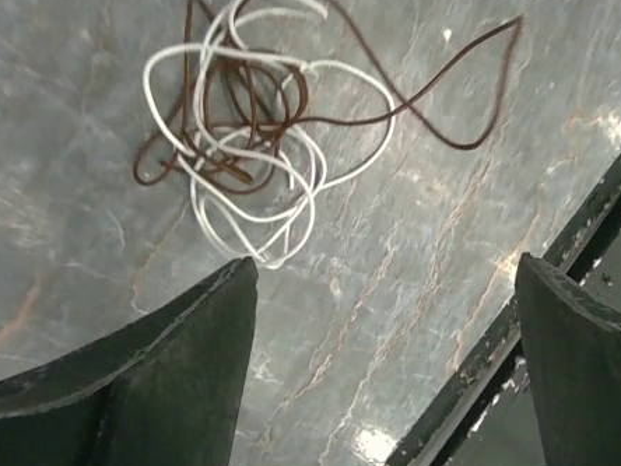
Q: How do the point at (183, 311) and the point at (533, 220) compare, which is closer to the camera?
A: the point at (183, 311)
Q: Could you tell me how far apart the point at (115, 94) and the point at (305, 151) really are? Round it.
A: roughly 8 centimetres
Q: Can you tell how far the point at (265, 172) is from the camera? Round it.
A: roughly 26 centimetres
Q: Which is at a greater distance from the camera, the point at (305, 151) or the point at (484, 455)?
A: the point at (484, 455)
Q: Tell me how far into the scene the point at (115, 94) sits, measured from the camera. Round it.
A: roughly 23 centimetres
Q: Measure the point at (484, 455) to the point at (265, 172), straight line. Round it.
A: roughly 20 centimetres
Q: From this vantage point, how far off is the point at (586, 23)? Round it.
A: roughly 29 centimetres
